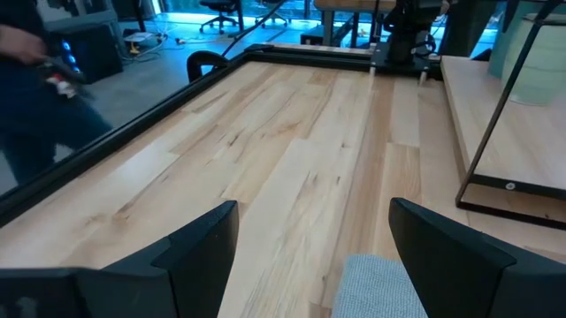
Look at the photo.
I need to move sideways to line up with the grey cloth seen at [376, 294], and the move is 5.5 cm right.
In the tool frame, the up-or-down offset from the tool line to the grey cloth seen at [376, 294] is 10.4 cm down.
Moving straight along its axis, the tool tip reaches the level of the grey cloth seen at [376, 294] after 6.3 cm.
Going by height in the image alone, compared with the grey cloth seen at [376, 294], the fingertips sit higher.
